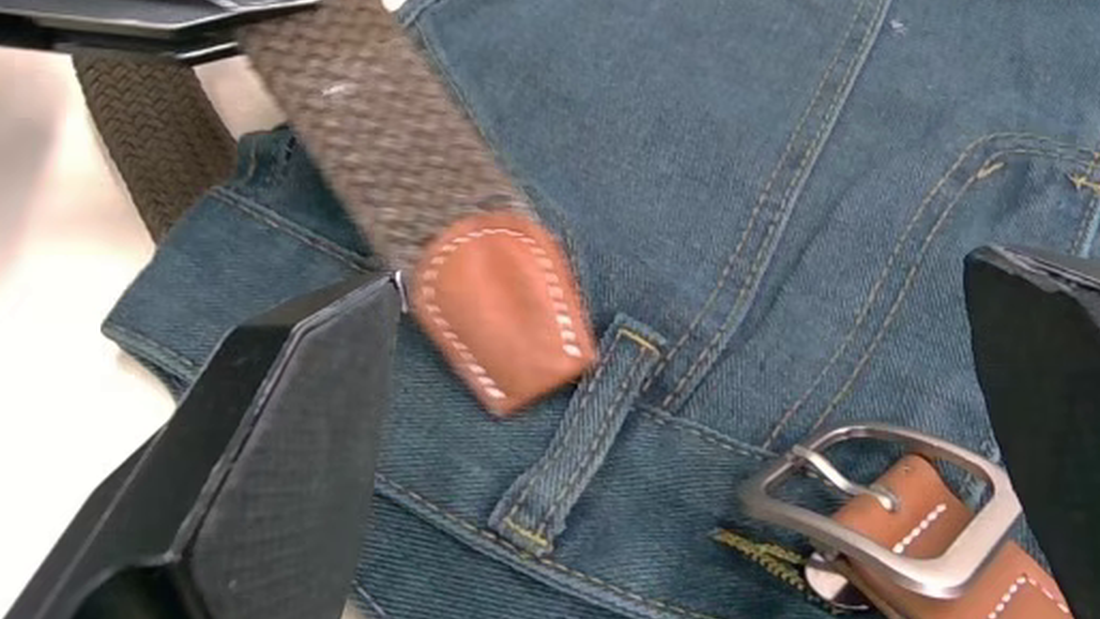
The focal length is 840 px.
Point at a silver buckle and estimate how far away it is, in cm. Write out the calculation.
Pixel: (944, 575)
Edges: (790, 451), (996, 547)
Size in the image = sqrt((996 - 790)^2 + (547 - 451)^2) = 227 px
Actual size ≈ 4.3 cm
Distance from the camera = focal length * actual size / size in the image = 840 * 4.3 / 227 = 15.9 cm
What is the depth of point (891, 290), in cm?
20.5
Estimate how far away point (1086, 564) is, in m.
0.075
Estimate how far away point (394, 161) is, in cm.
19.6
